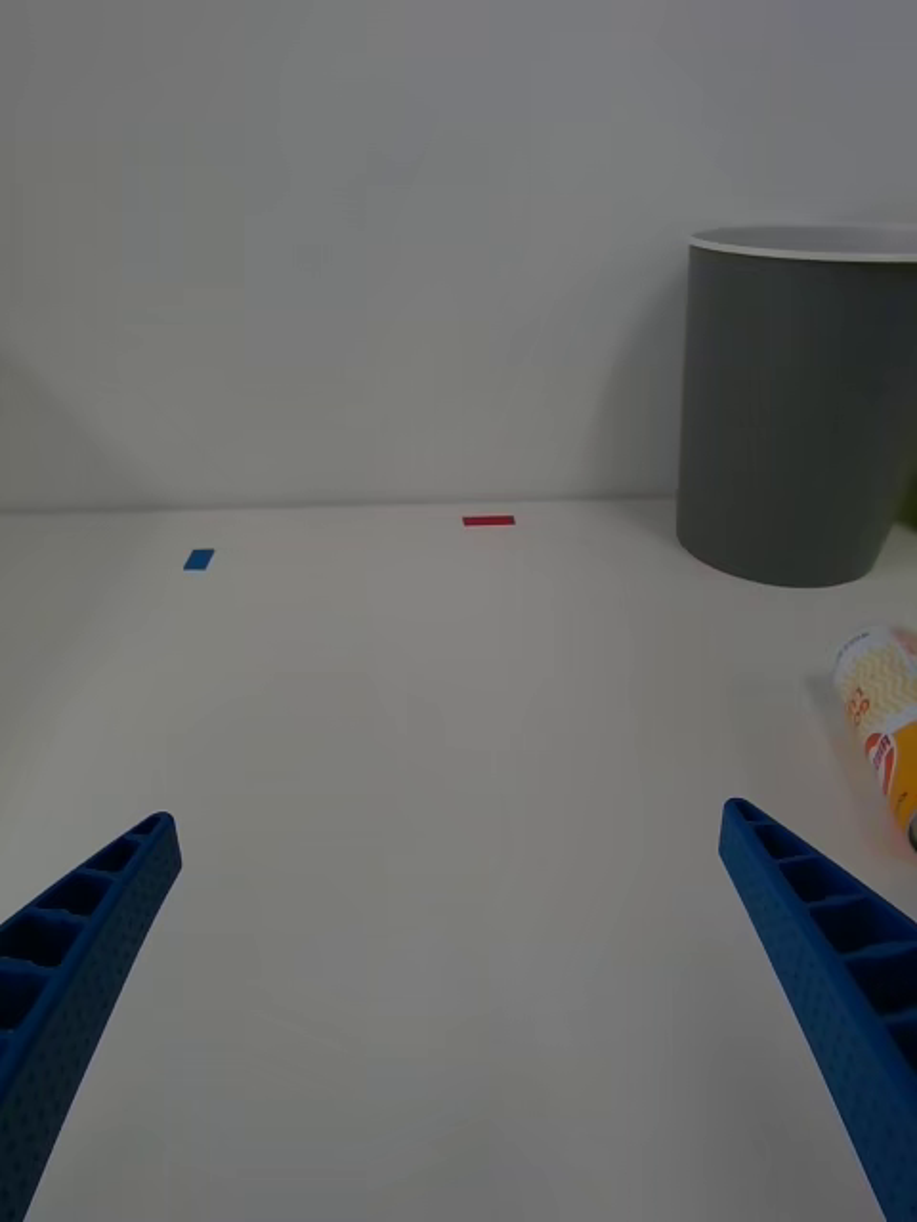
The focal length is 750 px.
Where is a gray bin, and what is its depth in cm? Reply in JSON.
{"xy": [791, 422], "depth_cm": 49.0}
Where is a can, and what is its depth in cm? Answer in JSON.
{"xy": [885, 730], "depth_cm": 36.7}
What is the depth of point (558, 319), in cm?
61.6
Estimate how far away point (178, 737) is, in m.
0.42
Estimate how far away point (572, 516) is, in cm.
67.3
